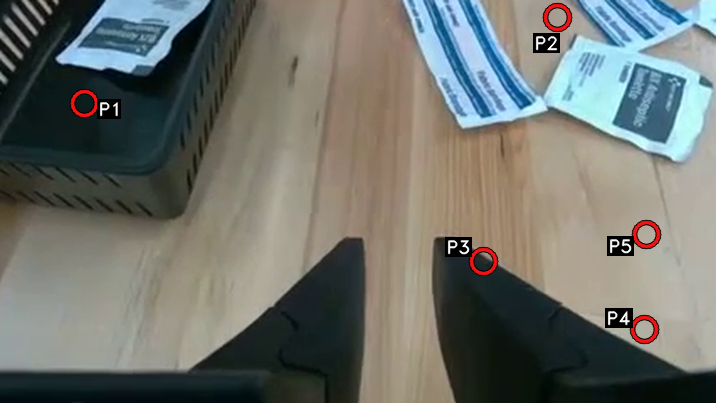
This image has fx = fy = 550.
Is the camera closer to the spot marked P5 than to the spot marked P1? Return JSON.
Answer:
{"estimate": true}
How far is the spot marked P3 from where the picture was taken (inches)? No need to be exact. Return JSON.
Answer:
{"estimate_in": 4}
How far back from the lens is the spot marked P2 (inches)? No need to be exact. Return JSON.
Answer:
{"estimate_in": 9}
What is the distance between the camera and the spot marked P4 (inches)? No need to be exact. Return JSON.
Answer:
{"estimate_in": 7}
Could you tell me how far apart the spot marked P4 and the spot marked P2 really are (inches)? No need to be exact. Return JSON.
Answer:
{"estimate_in": 6}
